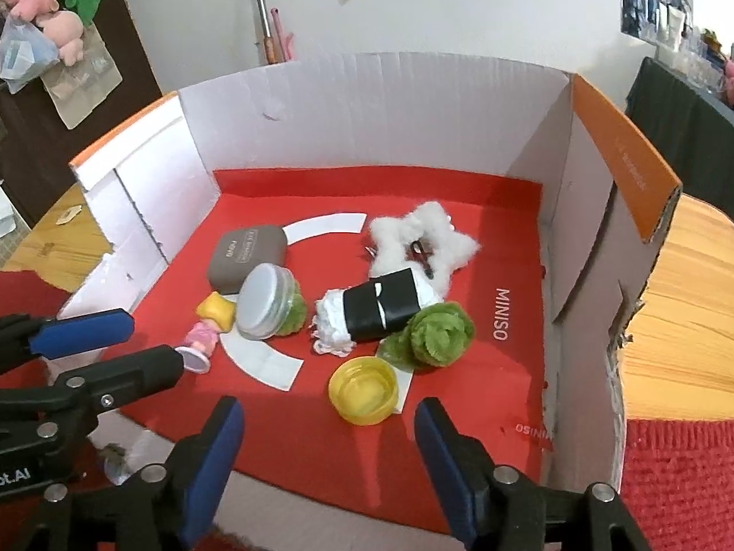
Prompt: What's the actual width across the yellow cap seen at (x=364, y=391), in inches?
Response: 1.2in.

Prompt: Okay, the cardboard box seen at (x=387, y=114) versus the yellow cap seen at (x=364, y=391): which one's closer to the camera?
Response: The yellow cap.

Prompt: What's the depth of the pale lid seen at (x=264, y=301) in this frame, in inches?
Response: 6.8in.

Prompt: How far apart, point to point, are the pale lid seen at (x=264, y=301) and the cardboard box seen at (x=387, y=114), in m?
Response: 0.141m.

